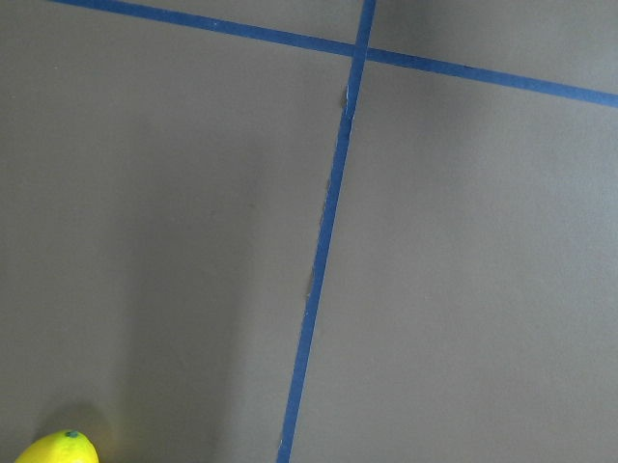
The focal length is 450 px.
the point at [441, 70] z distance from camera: 36.1 cm
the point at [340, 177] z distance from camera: 36.1 cm
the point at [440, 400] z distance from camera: 36.3 cm
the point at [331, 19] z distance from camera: 36.0 cm
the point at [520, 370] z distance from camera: 36.4 cm
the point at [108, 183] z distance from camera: 35.9 cm
